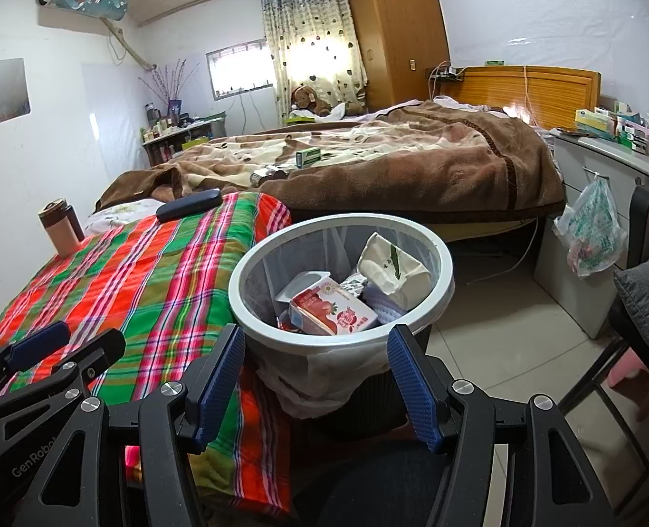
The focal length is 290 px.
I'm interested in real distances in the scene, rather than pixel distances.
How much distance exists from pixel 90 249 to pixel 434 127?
4.640 feet

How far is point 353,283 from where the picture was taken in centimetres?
35.0

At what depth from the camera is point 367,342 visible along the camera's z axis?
0.680 ft

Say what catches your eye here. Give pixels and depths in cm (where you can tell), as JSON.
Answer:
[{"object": "crumpled white paper pack", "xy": [394, 271], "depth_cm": 30.0}, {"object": "red strawberry carton", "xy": [335, 314], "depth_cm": 26.6}, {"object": "waste bin", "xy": [249, 285], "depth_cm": 33.3}, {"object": "loose liner", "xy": [316, 371], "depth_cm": 22.0}, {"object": "white plastic cup", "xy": [306, 285]}]

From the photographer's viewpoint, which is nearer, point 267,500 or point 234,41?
point 267,500

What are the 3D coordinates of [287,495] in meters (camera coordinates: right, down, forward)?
(-0.035, 0.241, 0.230)

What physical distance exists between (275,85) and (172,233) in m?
2.473

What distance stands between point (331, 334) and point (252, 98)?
2.846m

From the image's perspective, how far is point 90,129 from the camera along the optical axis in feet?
4.527

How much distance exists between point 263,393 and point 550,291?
1.035 m

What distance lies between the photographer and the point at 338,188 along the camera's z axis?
2.399 ft

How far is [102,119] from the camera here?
150.0 centimetres

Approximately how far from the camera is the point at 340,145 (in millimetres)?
1225

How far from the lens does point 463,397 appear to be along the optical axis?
7.1cm

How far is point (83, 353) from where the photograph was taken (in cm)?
10.1

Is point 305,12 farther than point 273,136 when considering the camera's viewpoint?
Yes

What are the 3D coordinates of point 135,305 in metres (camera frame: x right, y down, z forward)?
(-0.226, 0.052, 0.295)

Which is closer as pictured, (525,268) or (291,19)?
(525,268)
